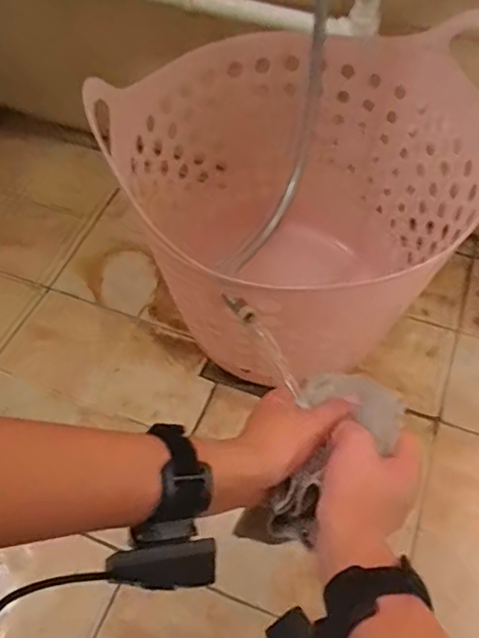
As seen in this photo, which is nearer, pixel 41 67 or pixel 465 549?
pixel 465 549

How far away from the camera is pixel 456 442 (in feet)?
2.25

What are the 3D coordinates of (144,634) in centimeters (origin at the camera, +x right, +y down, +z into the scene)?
(-10.0, 33.2, 55.6)

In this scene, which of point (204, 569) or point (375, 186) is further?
point (375, 186)

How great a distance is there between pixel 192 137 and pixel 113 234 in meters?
0.25

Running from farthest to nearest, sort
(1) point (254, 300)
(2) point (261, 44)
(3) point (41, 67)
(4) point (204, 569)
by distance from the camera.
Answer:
(3) point (41, 67) > (2) point (261, 44) > (1) point (254, 300) > (4) point (204, 569)

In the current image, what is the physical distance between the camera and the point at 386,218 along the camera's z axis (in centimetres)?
77.2

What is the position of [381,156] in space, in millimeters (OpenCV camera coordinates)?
(192, -219, 737)

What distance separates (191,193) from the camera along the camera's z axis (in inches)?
30.68

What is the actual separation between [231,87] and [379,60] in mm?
184

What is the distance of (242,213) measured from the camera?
83.9 cm

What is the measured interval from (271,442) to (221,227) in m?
0.50

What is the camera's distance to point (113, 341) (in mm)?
783

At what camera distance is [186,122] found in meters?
0.71

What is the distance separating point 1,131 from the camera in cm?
103.6

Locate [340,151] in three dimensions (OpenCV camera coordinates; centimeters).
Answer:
(14.4, -23.7, 77.6)

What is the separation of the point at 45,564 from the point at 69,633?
3.02 inches

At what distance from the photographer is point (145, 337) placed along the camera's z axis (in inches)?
31.06

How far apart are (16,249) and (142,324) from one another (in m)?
0.25

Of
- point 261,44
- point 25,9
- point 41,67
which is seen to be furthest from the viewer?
point 41,67

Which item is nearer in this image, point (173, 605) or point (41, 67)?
point (173, 605)

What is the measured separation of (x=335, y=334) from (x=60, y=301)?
0.44m

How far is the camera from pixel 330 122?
29.06 inches
